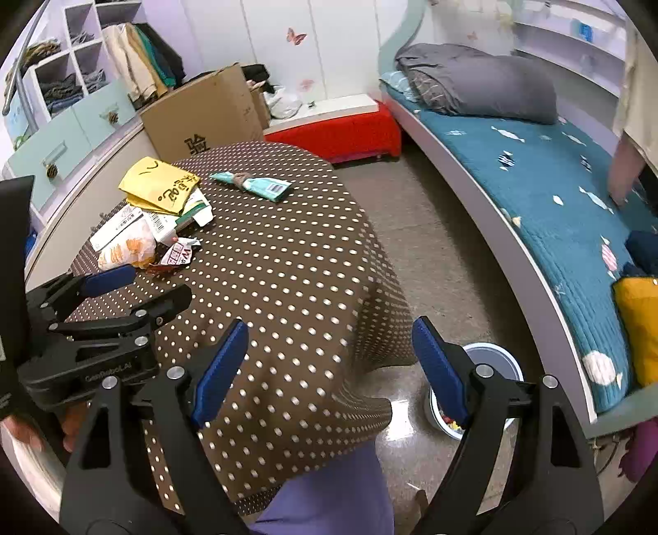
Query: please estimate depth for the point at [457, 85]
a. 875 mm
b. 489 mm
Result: a.
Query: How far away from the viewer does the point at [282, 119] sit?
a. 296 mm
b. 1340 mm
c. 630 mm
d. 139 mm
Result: b.
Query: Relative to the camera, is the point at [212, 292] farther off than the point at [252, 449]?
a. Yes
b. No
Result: a.
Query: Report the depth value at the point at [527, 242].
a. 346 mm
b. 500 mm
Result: b.
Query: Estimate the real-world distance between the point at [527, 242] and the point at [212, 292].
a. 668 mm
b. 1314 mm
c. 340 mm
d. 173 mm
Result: a.
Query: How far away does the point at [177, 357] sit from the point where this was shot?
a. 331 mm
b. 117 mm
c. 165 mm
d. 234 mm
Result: c.
